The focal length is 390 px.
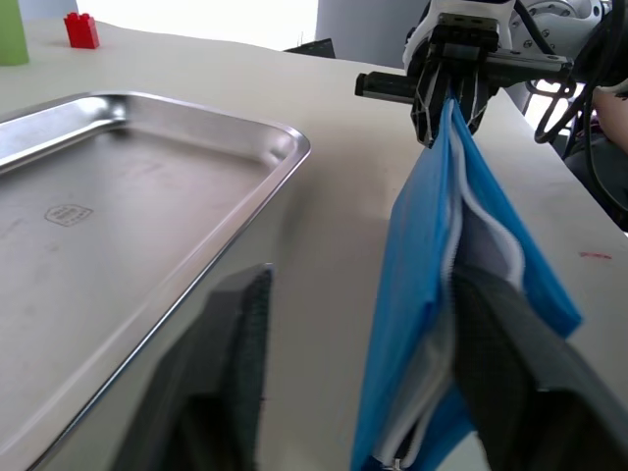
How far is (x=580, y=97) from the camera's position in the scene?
0.902 feet

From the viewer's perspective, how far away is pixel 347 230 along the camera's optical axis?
243mm

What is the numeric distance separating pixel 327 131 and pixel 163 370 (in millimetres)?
335

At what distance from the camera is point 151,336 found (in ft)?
0.49

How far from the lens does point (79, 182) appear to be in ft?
0.88

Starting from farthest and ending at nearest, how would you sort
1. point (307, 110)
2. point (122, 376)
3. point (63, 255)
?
point (307, 110), point (63, 255), point (122, 376)

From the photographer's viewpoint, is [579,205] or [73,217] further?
[579,205]

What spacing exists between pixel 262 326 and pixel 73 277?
15.3 centimetres

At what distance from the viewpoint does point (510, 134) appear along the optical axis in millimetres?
434

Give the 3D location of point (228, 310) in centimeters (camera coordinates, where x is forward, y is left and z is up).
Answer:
(7.3, 1.6, -1.4)

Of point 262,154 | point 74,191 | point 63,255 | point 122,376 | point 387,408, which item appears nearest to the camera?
point 387,408

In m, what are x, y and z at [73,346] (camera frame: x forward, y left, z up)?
(0.158, 0.101, -0.047)

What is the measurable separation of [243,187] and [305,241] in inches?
3.07

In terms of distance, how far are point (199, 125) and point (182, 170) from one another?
5.8 cm

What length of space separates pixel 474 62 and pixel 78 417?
0.25 metres

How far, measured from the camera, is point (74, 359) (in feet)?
0.50

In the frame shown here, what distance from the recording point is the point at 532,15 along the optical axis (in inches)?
10.74

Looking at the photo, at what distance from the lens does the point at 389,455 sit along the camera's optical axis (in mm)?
93

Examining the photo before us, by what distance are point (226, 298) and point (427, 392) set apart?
0.163 feet

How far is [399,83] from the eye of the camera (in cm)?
24.3

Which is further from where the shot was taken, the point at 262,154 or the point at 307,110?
the point at 307,110

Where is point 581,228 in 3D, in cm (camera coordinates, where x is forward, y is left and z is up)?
(27.9, -19.4, 0.5)

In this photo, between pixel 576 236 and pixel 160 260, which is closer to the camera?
pixel 160 260
